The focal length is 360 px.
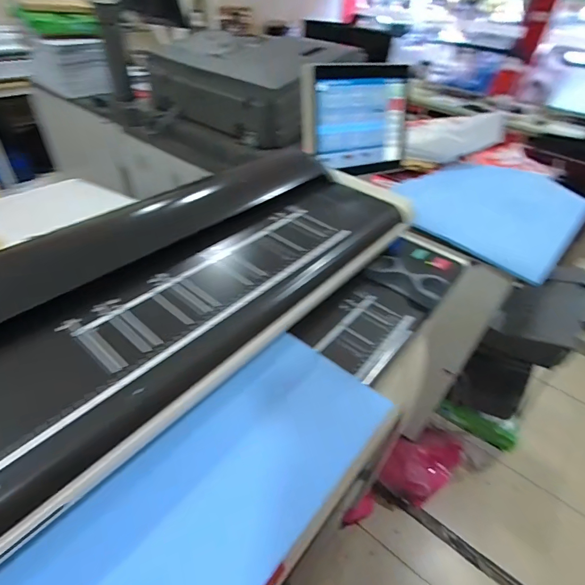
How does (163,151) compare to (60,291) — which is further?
(163,151)

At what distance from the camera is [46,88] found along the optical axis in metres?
1.999

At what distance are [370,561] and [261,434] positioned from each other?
3.764 feet

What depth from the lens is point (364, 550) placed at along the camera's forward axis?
48.67 inches

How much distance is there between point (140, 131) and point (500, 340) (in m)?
1.623

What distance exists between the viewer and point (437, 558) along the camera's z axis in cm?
125.2

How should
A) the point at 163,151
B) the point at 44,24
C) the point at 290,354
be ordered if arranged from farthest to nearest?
the point at 44,24 → the point at 163,151 → the point at 290,354

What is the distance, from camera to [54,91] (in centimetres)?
194.7

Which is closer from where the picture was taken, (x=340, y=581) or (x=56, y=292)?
(x=56, y=292)

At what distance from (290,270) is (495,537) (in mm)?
1424

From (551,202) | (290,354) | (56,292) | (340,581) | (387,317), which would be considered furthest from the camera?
(340,581)

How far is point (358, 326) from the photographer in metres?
0.519

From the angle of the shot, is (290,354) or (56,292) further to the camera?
(290,354)

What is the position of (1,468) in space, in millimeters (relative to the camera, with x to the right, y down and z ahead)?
(-213, 129, 262)

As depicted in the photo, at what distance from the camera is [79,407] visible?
0.305 meters

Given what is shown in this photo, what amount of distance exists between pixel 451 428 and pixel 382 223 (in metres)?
1.161

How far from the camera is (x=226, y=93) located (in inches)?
49.91

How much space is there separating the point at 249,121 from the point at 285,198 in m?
0.777

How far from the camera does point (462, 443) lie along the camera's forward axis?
141.8 centimetres

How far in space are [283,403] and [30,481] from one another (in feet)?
0.809

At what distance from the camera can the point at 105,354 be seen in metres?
0.346

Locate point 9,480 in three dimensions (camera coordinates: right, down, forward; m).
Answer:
(-0.210, 0.139, 0.265)

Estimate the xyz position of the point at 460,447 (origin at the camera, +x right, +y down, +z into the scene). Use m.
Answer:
(0.667, 0.616, 1.420)
